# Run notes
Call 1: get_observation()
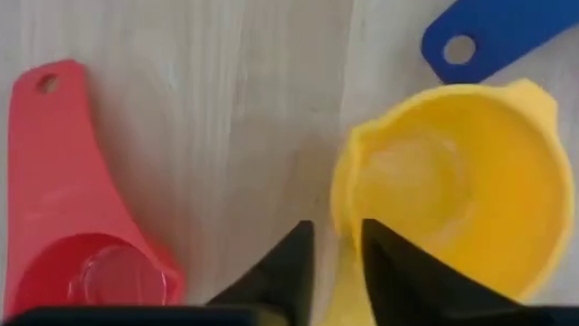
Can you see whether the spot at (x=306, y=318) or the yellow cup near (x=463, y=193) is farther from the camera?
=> The yellow cup near (x=463, y=193)
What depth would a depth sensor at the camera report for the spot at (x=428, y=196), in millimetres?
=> 145 mm
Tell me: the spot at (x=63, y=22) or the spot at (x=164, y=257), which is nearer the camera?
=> The spot at (x=164, y=257)
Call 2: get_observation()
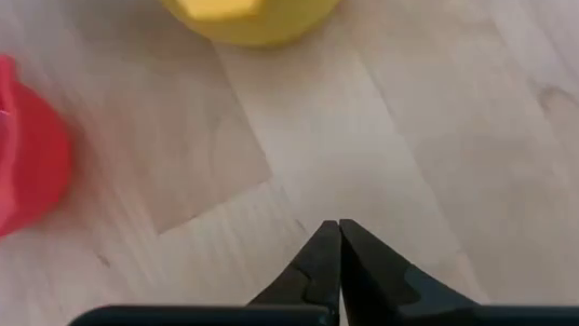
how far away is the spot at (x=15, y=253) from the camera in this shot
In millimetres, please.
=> 131 mm
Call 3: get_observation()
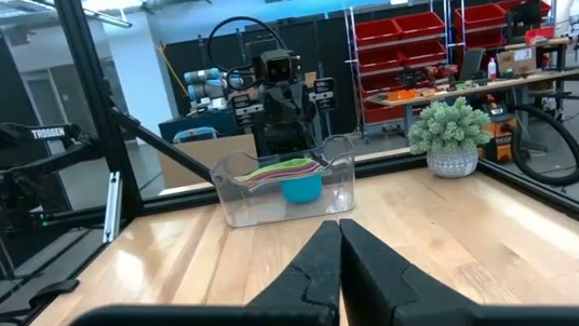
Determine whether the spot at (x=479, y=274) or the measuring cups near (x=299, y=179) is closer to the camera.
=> The spot at (x=479, y=274)
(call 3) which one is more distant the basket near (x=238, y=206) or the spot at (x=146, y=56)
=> The spot at (x=146, y=56)
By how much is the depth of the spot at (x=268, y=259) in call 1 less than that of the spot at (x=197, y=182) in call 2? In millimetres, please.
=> 48 mm
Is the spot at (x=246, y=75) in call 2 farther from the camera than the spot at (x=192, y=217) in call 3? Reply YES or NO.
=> NO
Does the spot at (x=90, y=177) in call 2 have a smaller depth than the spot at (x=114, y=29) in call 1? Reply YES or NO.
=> YES
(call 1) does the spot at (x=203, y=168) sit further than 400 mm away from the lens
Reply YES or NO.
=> NO
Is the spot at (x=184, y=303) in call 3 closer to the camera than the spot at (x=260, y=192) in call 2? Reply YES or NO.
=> NO
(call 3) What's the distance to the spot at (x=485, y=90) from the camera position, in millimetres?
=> 2696 mm
